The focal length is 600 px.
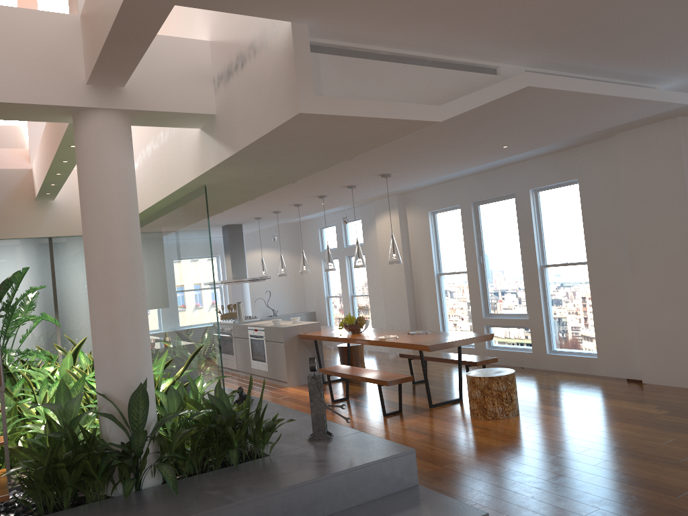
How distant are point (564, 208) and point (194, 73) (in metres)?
5.21

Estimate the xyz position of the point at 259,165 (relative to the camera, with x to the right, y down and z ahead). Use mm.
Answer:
(-570, -625, 4029)

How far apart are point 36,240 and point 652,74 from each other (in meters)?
6.65

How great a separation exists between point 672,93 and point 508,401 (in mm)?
2936

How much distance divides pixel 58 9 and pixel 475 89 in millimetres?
7535

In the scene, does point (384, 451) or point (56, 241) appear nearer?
point (384, 451)

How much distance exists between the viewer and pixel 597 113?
462 cm

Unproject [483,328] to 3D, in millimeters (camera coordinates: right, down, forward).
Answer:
(2009, 1021, 8584)

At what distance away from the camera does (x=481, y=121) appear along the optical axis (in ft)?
14.8

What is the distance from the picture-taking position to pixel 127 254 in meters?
3.49

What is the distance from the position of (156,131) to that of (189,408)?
2.45m

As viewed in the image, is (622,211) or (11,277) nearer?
(11,277)

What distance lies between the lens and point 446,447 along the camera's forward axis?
483 cm

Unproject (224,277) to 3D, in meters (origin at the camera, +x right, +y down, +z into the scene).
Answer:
(-2.60, 0.43, 12.92)

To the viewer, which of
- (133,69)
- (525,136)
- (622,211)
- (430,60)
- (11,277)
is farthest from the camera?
(622,211)

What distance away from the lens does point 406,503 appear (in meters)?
3.38

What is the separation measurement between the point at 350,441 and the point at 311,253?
9.08m

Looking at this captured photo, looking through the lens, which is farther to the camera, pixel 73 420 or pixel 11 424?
pixel 11 424

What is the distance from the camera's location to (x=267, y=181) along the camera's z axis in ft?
15.5

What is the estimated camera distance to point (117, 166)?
349cm

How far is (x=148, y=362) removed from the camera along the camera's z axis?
3543 millimetres

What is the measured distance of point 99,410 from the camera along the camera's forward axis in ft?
11.4

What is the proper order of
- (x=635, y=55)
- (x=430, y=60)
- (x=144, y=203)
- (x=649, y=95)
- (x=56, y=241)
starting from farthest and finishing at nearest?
(x=56, y=241) → (x=144, y=203) → (x=649, y=95) → (x=635, y=55) → (x=430, y=60)
